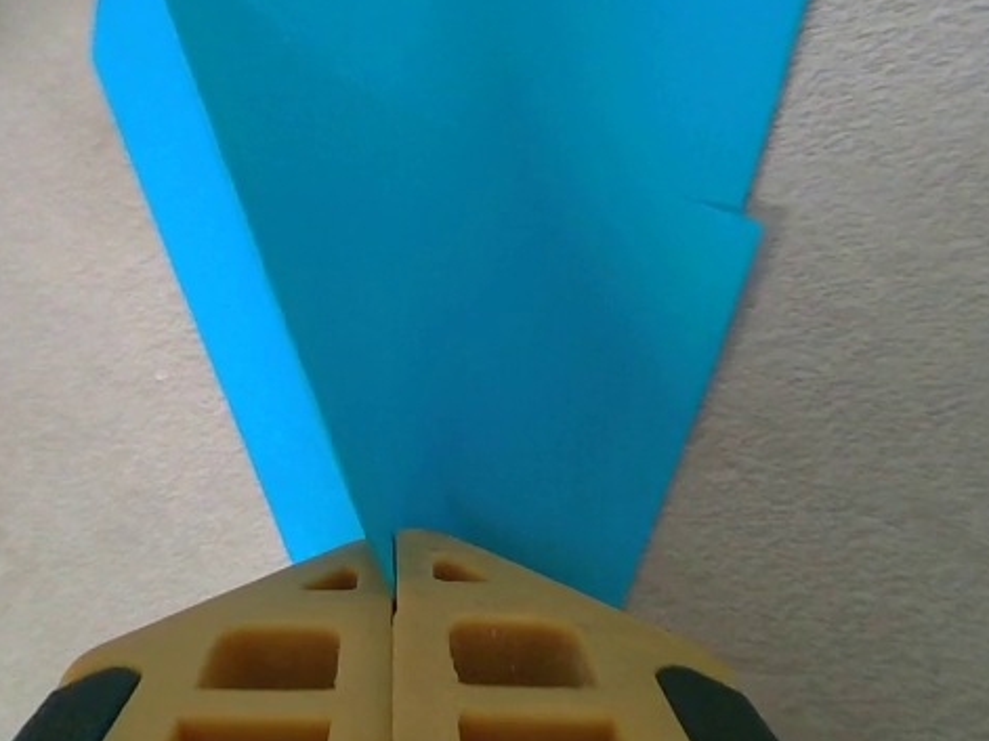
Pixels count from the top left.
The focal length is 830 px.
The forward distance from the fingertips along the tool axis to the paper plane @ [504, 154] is 1.7 cm.
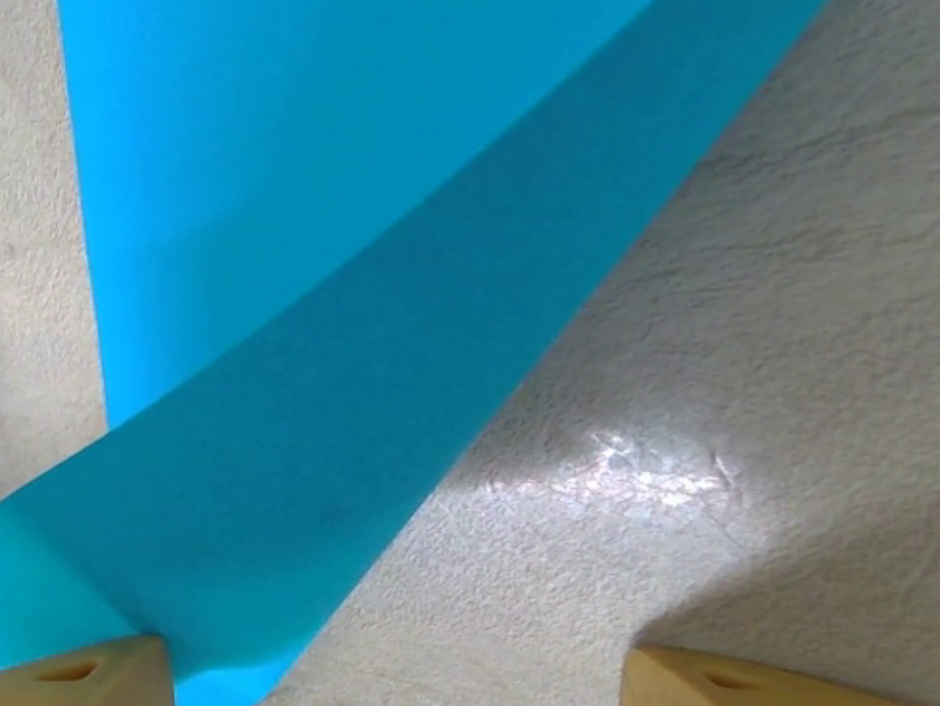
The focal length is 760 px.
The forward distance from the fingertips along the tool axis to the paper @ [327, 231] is 1.1 cm.
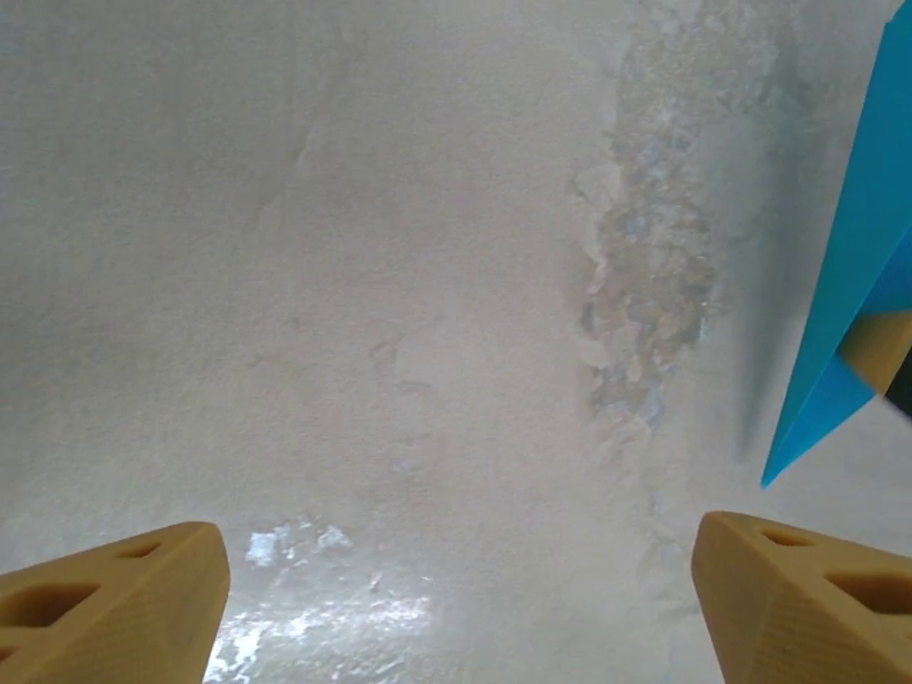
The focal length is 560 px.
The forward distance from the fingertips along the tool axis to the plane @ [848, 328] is 13.2 cm.
